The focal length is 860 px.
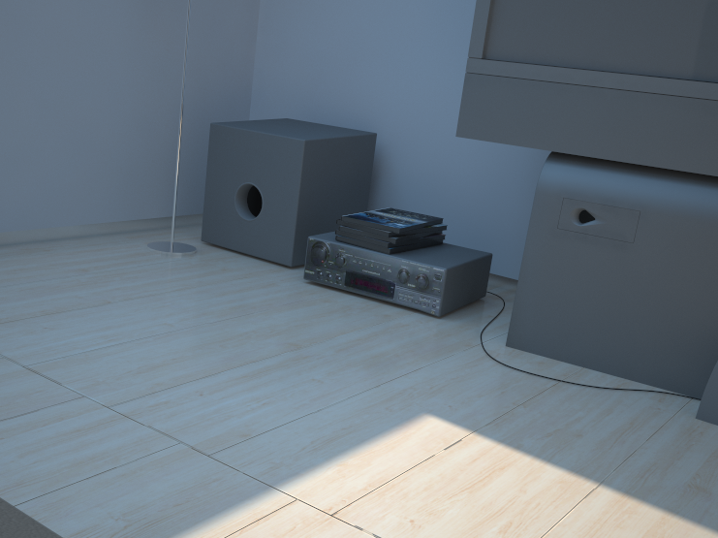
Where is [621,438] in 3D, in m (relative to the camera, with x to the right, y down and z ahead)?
(0.51, 0.33, 1.69)

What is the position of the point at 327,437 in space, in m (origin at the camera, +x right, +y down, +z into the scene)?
(-0.06, 0.30, 1.51)

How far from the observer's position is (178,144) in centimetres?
269

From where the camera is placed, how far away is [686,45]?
1.95 m

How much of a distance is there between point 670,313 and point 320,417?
0.89 m

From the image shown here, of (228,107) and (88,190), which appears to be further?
(228,107)

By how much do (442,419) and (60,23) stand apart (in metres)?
1.72

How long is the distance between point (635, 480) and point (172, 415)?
0.82 m

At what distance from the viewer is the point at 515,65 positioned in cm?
213

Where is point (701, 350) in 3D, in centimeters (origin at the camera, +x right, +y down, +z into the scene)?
(77, 18, 197)

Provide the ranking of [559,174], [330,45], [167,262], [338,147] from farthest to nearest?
[330,45] → [338,147] → [167,262] → [559,174]

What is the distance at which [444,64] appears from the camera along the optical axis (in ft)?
9.33

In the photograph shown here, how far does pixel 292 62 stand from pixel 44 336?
1.70 metres

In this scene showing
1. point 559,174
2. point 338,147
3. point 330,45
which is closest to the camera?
point 559,174

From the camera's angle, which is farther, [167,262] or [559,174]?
[167,262]

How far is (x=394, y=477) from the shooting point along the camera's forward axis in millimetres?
1395

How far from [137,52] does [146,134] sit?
10.8 inches

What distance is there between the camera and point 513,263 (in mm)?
2787

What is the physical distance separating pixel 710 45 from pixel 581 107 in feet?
0.98

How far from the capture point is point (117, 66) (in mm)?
2759

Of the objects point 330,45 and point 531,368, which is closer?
point 531,368

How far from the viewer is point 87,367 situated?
168cm

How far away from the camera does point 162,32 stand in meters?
2.88
